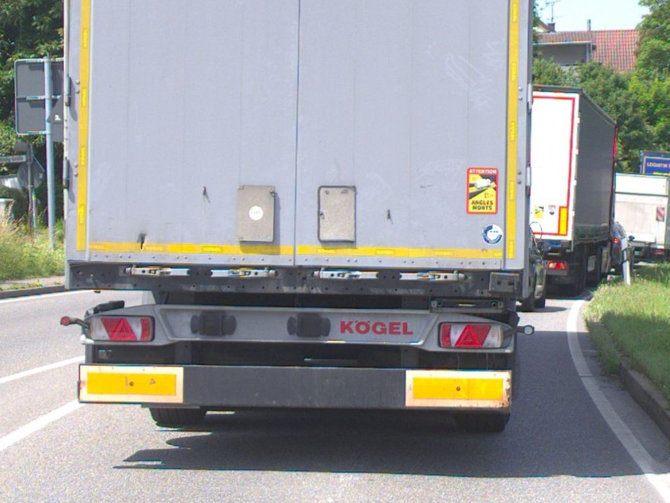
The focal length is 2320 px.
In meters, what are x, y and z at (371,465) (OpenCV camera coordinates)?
(0.21, 1.22, 13.38)

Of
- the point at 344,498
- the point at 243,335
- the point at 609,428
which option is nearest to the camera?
the point at 344,498

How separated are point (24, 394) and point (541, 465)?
5.57 m

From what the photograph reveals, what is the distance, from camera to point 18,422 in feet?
51.4

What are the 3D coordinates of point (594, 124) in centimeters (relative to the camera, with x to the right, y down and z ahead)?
(489, -237, 4375)

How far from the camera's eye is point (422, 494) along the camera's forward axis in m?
12.2

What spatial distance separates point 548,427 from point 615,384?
4.21 meters

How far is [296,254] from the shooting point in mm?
12562

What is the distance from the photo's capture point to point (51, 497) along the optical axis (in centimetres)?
1244

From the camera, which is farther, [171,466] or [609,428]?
[609,428]

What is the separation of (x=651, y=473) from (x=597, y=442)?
182 centimetres

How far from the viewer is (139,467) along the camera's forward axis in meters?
13.2

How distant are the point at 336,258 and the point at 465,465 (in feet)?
4.83

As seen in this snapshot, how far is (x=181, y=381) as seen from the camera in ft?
42.0

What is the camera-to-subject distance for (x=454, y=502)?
1199cm

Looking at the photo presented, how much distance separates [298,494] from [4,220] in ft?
90.9

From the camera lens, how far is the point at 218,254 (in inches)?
497

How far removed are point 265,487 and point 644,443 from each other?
141 inches

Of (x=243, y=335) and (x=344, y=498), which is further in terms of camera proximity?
(x=243, y=335)

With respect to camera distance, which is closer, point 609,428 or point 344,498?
point 344,498

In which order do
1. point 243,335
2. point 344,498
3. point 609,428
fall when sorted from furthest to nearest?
point 609,428 → point 243,335 → point 344,498

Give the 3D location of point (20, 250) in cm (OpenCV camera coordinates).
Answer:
(-528, -2, 3906)

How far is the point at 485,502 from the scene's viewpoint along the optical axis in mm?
12104
